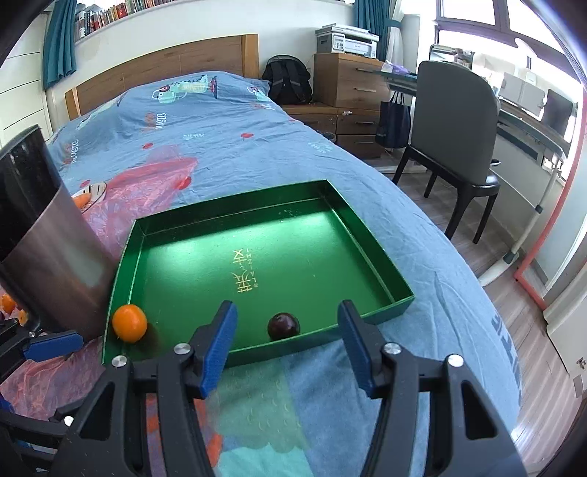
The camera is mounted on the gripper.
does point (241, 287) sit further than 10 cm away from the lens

Yes.

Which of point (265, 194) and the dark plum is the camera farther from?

Point (265, 194).

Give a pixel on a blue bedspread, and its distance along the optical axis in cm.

(228, 121), 75.8 cm

